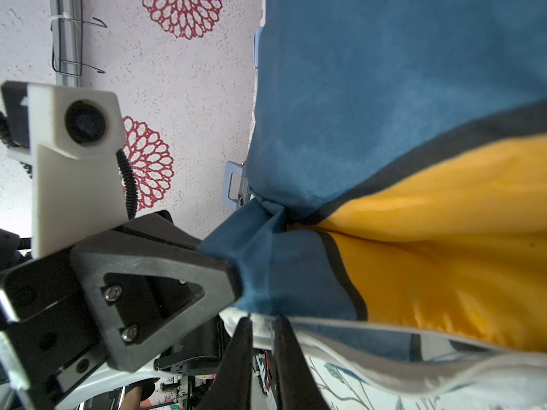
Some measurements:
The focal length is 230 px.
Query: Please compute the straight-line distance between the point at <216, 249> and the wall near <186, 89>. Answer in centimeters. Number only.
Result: 52.5
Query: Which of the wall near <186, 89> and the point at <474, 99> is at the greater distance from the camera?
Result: wall near <186, 89>
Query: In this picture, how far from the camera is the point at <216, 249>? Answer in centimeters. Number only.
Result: 10.2
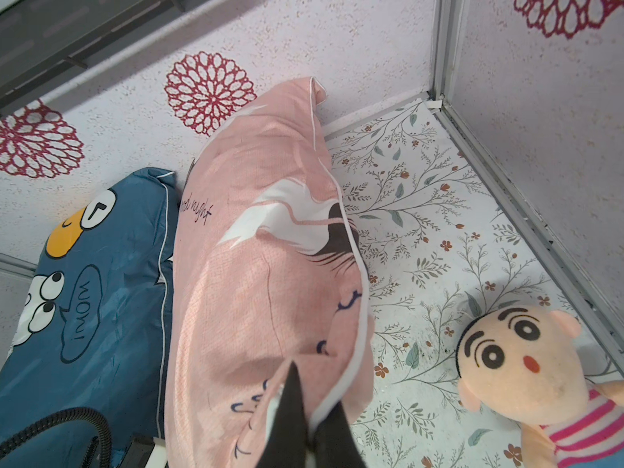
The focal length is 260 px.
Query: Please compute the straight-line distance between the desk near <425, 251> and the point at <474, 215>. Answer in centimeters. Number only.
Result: 9.8
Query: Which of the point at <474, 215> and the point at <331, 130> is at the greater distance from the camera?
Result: point at <331, 130>
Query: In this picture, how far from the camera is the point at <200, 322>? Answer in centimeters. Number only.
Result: 18.9
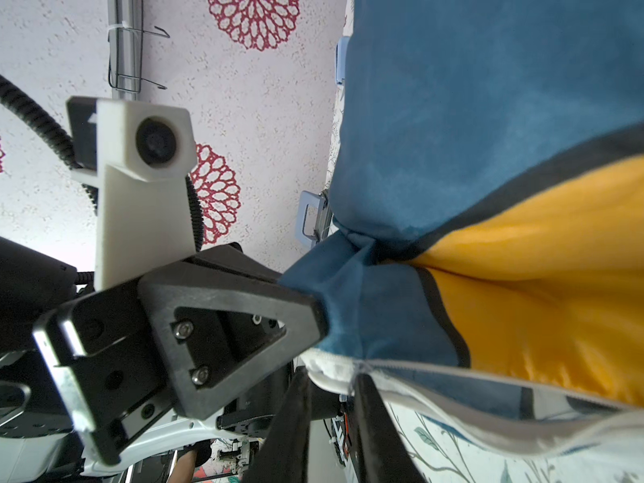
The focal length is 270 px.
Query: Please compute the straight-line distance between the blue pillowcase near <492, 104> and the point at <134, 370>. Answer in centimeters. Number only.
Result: 15.4
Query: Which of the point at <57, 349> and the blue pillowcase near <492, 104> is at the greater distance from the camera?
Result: point at <57, 349>
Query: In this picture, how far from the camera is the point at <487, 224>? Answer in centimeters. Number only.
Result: 7.3
